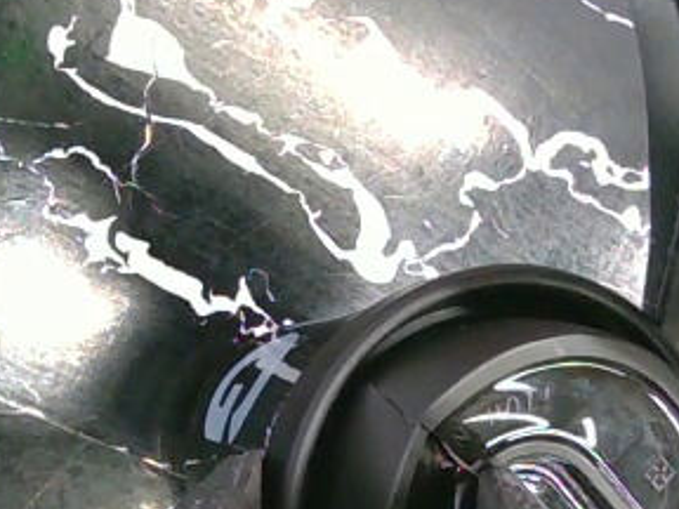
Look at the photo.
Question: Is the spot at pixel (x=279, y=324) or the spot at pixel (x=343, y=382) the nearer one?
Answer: The spot at pixel (x=343, y=382) is nearer the lens.

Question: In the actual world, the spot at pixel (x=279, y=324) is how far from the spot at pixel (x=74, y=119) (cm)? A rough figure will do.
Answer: My estimate is 7 cm.

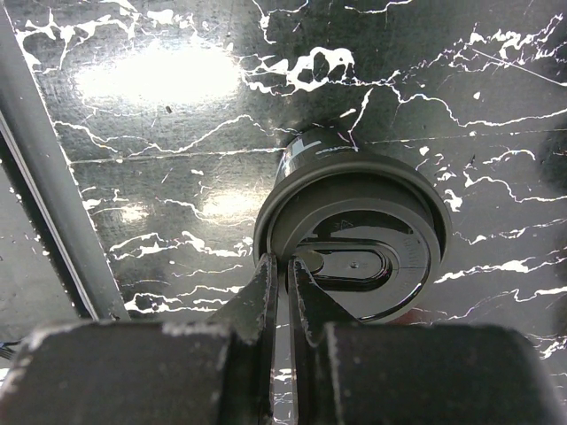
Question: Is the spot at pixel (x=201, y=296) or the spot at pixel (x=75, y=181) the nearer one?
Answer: The spot at pixel (x=75, y=181) is nearer the lens.

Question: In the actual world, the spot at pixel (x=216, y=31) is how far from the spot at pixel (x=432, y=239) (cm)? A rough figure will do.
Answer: My estimate is 17 cm.

